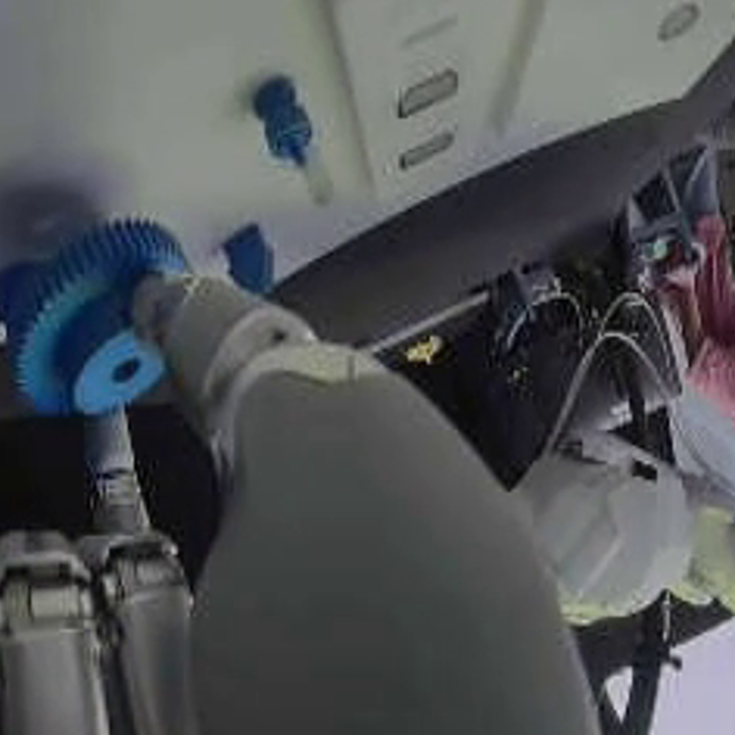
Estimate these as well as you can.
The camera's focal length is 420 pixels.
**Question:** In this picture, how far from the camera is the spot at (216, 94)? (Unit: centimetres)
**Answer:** I'd estimate 10.9 cm.

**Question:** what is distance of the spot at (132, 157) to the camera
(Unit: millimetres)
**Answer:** It's 109 mm away.

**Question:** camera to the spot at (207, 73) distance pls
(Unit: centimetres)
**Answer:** Approximately 10.0 cm.

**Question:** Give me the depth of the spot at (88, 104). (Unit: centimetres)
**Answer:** Approximately 8.3 cm.

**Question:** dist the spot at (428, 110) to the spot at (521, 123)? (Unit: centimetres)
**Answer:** Roughly 7.6 cm in a straight line.

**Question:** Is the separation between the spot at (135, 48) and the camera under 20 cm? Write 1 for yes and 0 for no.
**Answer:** 1

